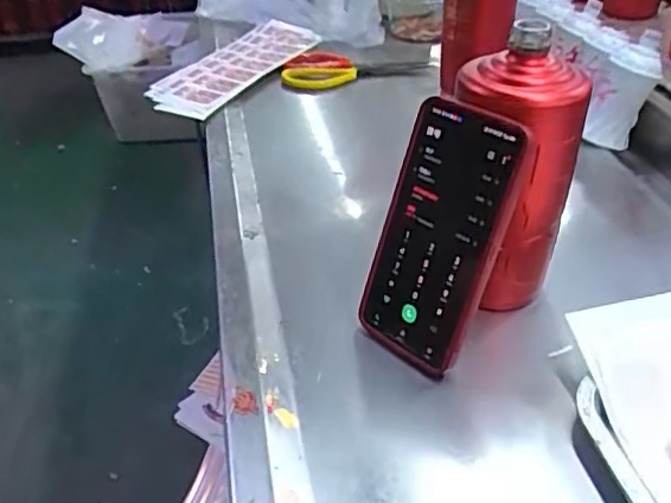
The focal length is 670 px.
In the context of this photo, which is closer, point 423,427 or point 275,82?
point 423,427

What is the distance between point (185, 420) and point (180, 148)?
4.463ft

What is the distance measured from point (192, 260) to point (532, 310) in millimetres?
1274

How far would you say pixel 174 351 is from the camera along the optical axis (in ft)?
5.07

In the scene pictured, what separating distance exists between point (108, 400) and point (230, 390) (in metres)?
1.18

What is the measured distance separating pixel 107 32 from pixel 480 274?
7.385ft

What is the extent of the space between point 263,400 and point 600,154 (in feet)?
1.65

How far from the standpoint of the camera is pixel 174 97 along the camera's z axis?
824 mm

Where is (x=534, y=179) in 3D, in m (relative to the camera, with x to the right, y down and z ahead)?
(0.124, -0.045, 0.419)

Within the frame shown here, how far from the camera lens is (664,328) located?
1.447 feet

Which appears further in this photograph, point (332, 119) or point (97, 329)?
point (97, 329)

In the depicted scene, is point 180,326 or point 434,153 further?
point 180,326

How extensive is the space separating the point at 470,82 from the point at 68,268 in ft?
5.41

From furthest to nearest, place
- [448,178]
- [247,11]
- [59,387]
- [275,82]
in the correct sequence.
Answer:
[59,387], [247,11], [275,82], [448,178]

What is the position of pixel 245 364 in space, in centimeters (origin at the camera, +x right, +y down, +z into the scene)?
(-6.0, 7.6, 45.6)

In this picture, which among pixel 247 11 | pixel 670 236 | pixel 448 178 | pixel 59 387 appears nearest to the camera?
pixel 448 178

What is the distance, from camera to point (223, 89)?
85.3 centimetres

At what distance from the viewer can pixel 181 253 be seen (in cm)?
170.7

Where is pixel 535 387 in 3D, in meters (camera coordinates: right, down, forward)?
(0.131, 0.089, 0.443)

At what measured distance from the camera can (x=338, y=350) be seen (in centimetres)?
48.0

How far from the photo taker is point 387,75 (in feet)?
3.11

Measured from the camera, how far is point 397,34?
1.06 meters

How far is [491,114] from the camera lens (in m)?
0.41
